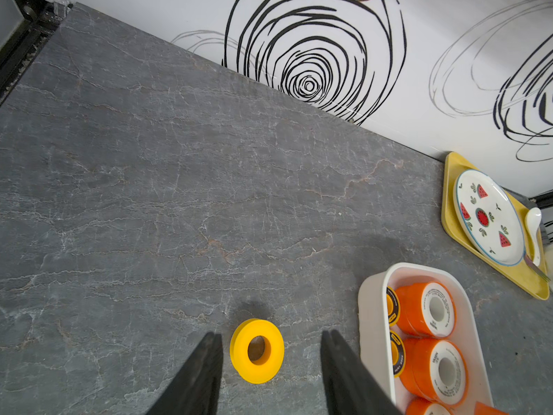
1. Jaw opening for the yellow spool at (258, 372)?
approx. 0.061 meters
